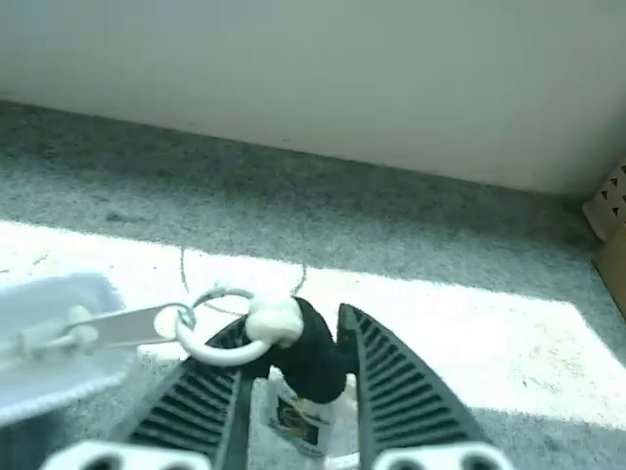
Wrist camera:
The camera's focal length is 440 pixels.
The 3D distance between pixel (559, 18) and pixel (586, 374) comes to 28.0 cm.
The z-distance from the camera to the white bead at (275, 320) is 10.9 cm.
Relative to the camera, pixel (201, 314) sits at a depth of 29.5 cm.
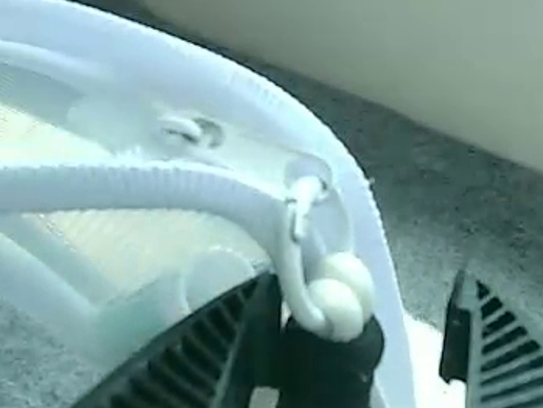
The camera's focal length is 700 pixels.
The 3D distance between pixel (464, 165) and pixel (515, 259) comes to 8.3 cm.
The z-distance from the camera to pixel (464, 165) is 42.9 cm.
Relative to the camera, pixel (87, 31) sits at a depth of 13.6 cm.
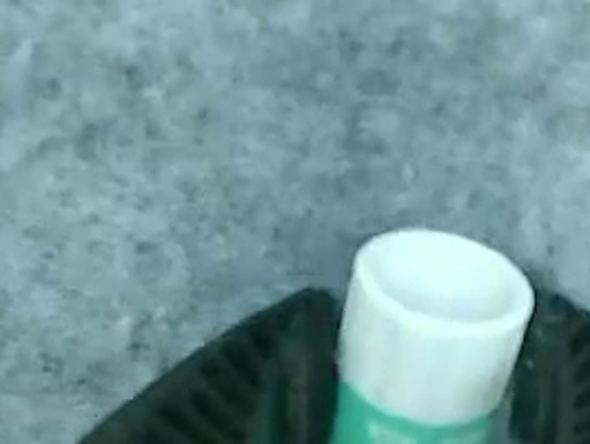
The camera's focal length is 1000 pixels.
The 3D distance between pixel (577, 300) and pixel (289, 61) comes to 4.5 cm.
The z-distance from the camera to pixel (1, 276) is 12.7 cm.
Relative to the camera, pixel (378, 414) sits at a depth of 11.0 cm.
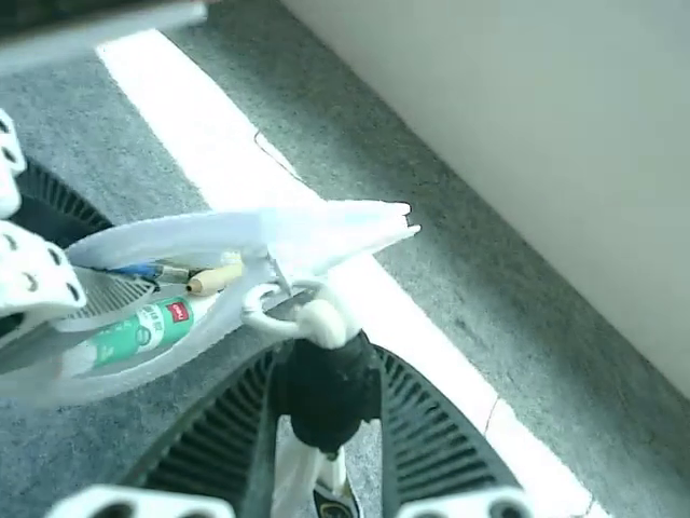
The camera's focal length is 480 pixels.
The 3D distance between pixel (465, 202) and pixel (584, 284) comes to 13.3 cm.
The z-distance from the camera to pixel (416, 103) is 48.5 cm.
Relative to the camera, pixel (584, 284) sits at a depth of 45.1 cm.
